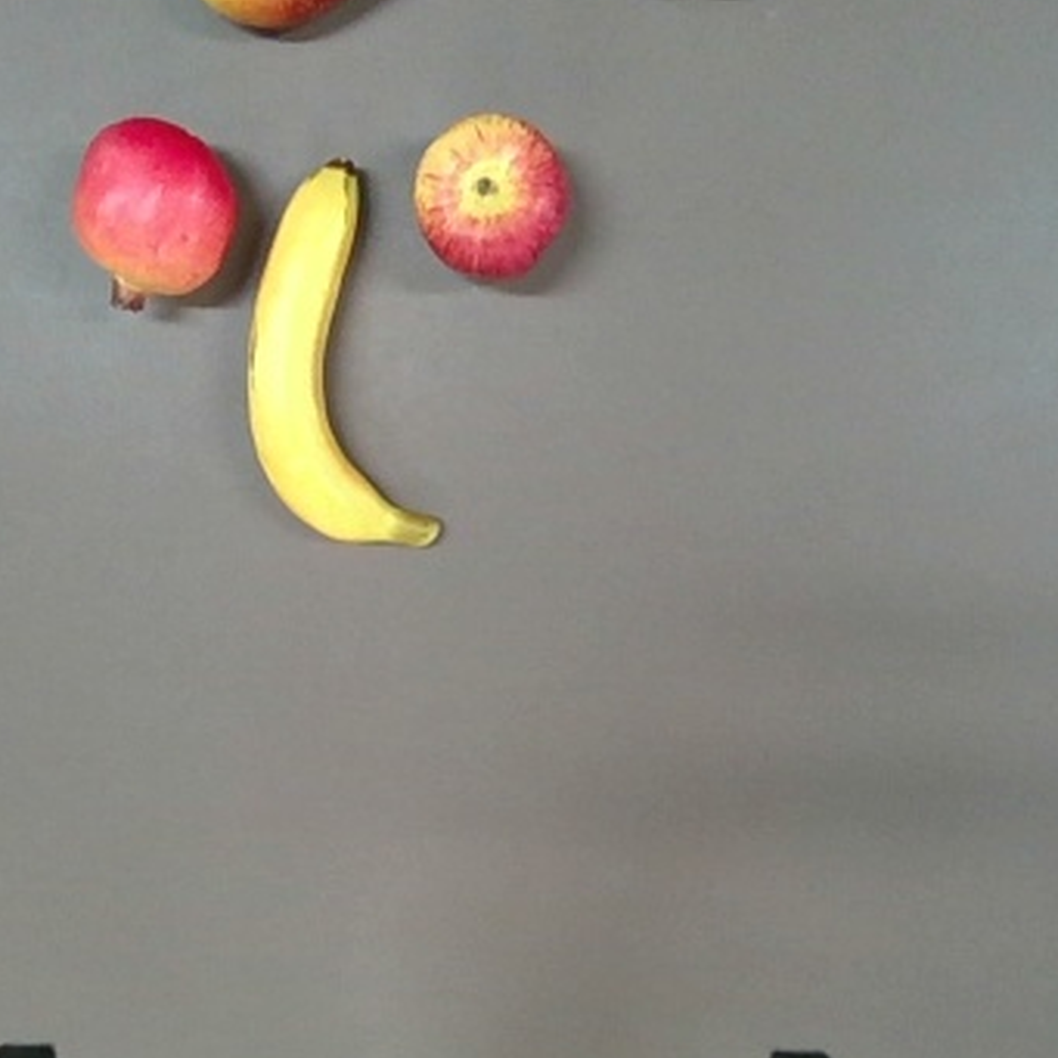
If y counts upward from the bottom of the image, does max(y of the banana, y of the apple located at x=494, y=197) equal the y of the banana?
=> no
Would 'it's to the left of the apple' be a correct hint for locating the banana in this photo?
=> yes
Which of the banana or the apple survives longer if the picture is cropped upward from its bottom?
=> the apple
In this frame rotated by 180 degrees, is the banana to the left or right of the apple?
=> right
